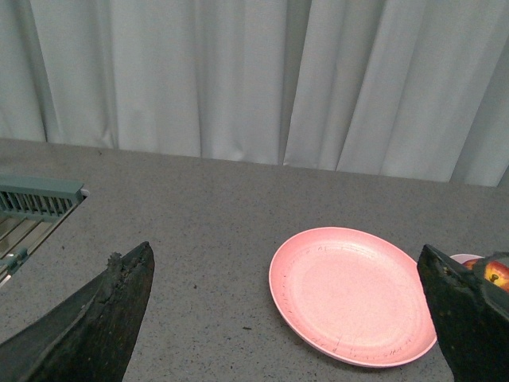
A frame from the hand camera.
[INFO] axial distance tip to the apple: 217 mm
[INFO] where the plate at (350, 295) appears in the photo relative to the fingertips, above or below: Below
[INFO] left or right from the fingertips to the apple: Right
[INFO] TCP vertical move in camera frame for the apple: Down
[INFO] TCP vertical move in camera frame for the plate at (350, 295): Down
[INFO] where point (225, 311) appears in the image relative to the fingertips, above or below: Below
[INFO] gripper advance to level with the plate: 229 mm
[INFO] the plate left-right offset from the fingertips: 123 mm right
